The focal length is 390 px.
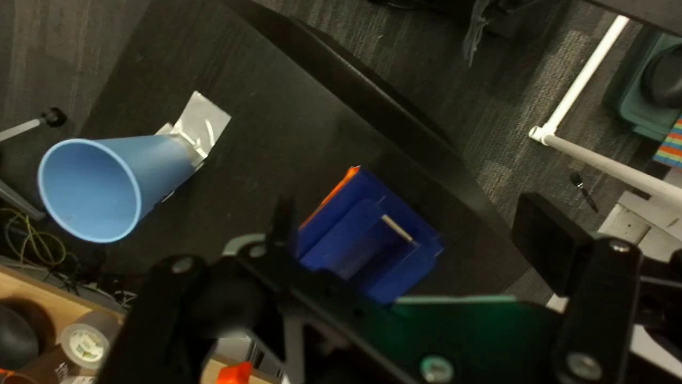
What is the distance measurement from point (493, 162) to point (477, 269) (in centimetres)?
137.5

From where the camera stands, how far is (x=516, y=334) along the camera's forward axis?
0.268 feet

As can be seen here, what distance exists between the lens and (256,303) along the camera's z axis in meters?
0.10

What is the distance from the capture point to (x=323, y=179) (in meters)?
0.41

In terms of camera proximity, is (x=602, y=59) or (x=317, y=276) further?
(x=602, y=59)

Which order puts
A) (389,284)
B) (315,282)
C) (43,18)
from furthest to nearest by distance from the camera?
(43,18) → (389,284) → (315,282)

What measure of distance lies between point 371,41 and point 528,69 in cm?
62.6

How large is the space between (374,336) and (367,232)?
11.03 inches

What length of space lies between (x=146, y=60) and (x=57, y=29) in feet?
3.87

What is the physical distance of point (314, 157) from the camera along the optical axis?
40.6 centimetres

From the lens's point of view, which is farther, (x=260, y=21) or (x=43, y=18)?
(x=43, y=18)

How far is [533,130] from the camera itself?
5.216 feet

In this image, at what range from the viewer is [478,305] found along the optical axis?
0.09 m

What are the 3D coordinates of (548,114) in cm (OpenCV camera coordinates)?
(83.4, -31.2, 158.2)

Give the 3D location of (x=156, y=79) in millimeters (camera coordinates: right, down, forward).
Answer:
(-190, -116, 409)

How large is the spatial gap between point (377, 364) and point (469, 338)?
2.3 centimetres

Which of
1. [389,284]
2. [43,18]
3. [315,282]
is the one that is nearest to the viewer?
[315,282]

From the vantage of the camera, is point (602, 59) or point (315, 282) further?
point (602, 59)

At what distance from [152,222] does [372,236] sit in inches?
10.47

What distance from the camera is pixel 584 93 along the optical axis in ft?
5.13

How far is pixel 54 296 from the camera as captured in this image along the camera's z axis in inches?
35.55

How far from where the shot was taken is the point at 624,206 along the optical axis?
54.03 inches

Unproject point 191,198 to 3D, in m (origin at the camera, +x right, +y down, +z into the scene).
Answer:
(-0.167, 0.008, 0.440)
